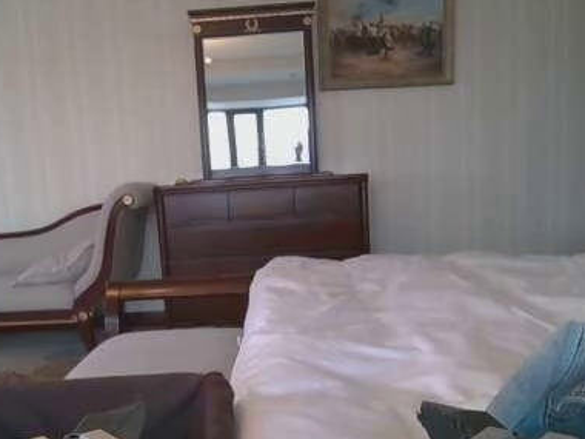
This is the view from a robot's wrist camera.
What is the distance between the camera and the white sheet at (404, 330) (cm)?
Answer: The camera is separated from the white sheet at (404, 330) by 95 cm.
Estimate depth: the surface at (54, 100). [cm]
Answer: The distance from the camera to the surface at (54, 100) is 368 cm.
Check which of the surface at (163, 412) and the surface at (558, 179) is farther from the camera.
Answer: Of the pair the surface at (163, 412) and the surface at (558, 179), the one farther out is the surface at (558, 179).
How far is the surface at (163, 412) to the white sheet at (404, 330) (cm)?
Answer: The distance separating the surface at (163, 412) and the white sheet at (404, 330) is roughly 44 cm.
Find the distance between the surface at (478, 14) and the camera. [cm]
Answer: The photo places the surface at (478, 14) at a depth of 376 cm.
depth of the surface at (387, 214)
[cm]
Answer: The distance between the lens and the surface at (387, 214) is 381 cm.
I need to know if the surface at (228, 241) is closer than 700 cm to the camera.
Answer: Yes
